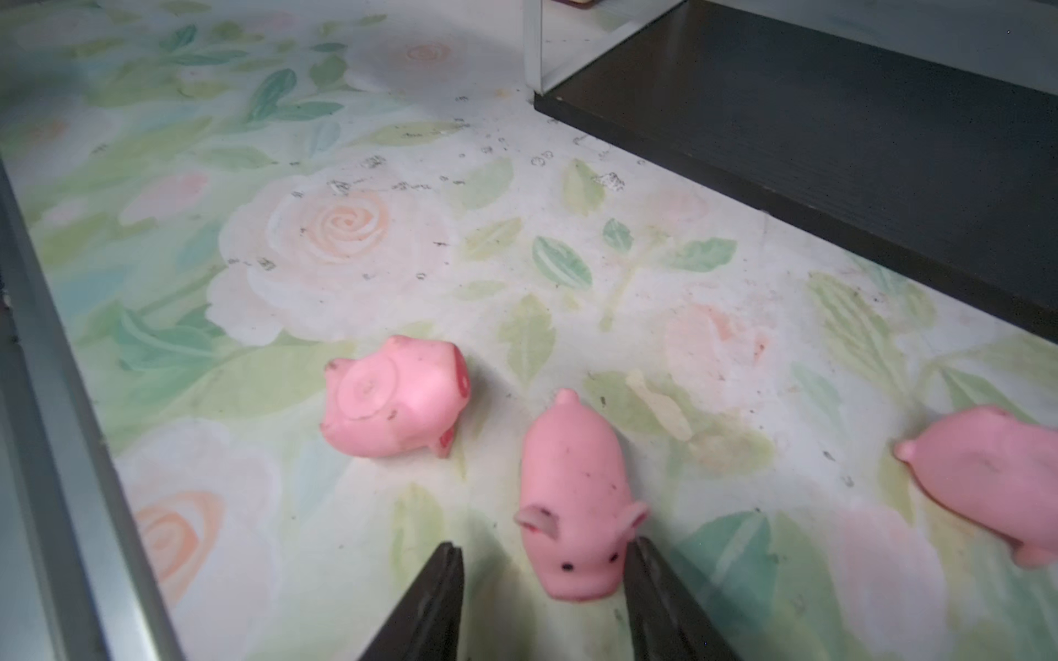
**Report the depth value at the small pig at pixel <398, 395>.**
10.2 centimeters

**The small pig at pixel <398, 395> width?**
4.0 centimeters

